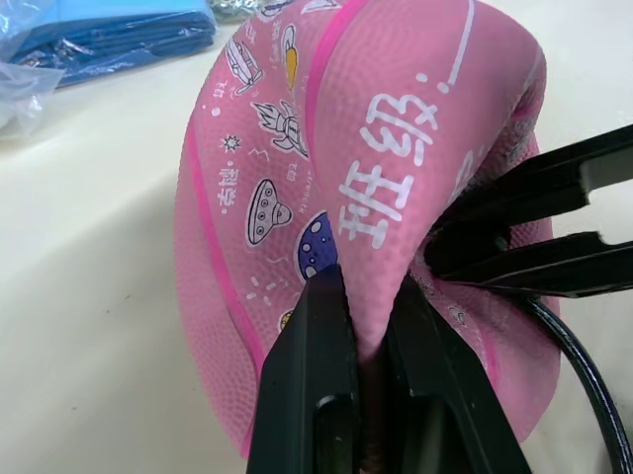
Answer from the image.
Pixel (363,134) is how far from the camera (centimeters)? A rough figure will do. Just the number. 7
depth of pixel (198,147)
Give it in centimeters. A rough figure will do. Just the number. 13
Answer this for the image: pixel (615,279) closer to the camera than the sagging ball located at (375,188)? no
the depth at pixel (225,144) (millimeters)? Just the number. 130
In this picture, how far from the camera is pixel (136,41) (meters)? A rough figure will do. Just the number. 0.38
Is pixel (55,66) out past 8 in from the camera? yes
